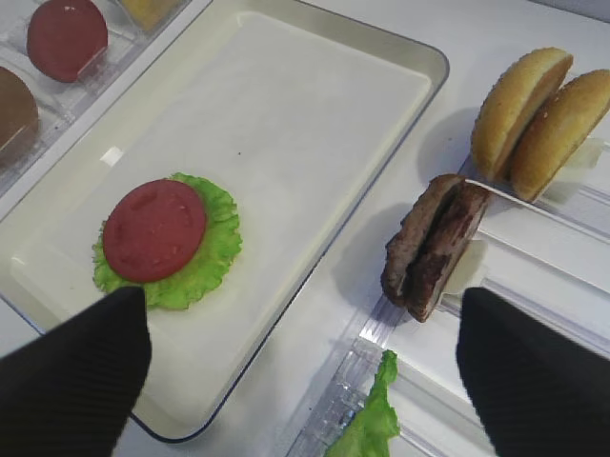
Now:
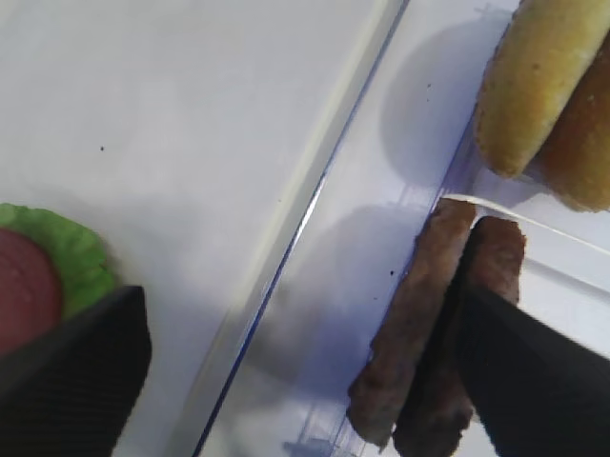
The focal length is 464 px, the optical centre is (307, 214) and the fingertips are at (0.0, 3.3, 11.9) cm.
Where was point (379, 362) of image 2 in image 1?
[404, 228]
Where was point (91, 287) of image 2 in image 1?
[226, 223]
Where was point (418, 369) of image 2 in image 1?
[424, 233]
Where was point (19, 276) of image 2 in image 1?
[184, 209]
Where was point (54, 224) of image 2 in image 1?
[208, 187]
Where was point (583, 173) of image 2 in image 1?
[525, 165]
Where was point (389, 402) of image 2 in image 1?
[408, 247]
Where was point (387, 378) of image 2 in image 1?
[408, 235]
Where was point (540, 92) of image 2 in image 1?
[501, 116]
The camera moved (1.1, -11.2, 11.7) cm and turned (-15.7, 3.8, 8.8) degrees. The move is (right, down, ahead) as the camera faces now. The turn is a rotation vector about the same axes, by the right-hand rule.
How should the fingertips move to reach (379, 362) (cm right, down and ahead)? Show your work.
In image 1: (404, 228)
Lens distortion: small
Corrected for the turn = (404, 228) rotated by (15.7, -3.8, -8.8) degrees = (366, 86)
Shift in y = 86 - 362 = -276 px
Pixels from centre = 86 - 214 = -128 px
Depth = (focal length · move down - pixels from centre · move ahead) / shift = (464 · (-11.2) - (-128) · 11.7) / (-276) = (-5196.8 - (-1497.6)) / (-276) = -3699.2 / (-276) = 13.4 cm
Right of the camera = (x - centre x) · depth / focal length = (379 - 307) · 13.4 / 464 = 2.1 cm
Down from the camera = (y - centre y) · depth / focal length = (362 - 214) · 13.4 / 464 = 4.3 cm
From the fingertips = (right, down, depth) - fingertips = (2.1, 4.3, 13.4) - (0.0, 3.3, 11.9) = (2.1, 1.0, 1.5) cm
Between the fingers? maybe
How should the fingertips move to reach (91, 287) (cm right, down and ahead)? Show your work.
In image 1: (226, 223)
Lens distortion: small
Corrected for the turn = (226, 223) rotated by (15.7, -3.8, -8.8) degrees = (183, 108)
Shift in y = 108 - 287 = -179 px
Pixels from centre = 108 - 214 = -106 px
Depth = (focal length · move down - pixels from centre · move ahead) / shift = (464 · (-11.2) - (-106) · 11.7) / (-179) = (-5196.8 - (-1240.2)) / (-179) = -3956.6 / (-179) = 22.1 cm
Right of the camera = (x - centre x) · depth / focal length = (91 - 307) · 22.1 / 464 = -10.3 cm
Down from the camera = (y - centre y) · depth / focal length = (287 - 214) · 22.1 / 464 = 3.5 cm
From the fingertips = (right, down, depth) - fingertips = (-10.3, 3.5, 22.1) - (0.0, 3.3, 11.9) = (-10.3, 0.2, 10.2) cm
Between the fingers? no
